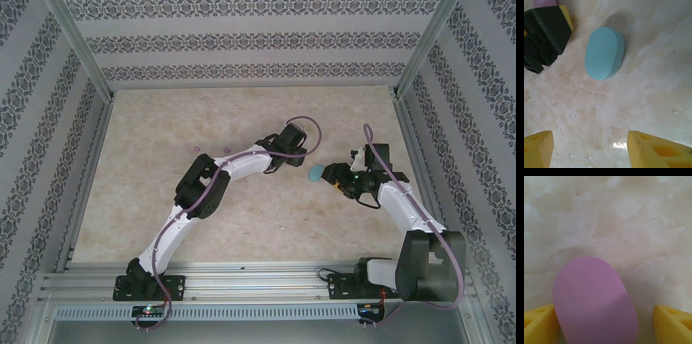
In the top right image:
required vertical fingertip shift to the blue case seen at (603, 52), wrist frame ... up: 3.9 cm
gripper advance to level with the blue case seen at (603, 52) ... 8.1 cm
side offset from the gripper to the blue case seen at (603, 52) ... right: 1.5 cm
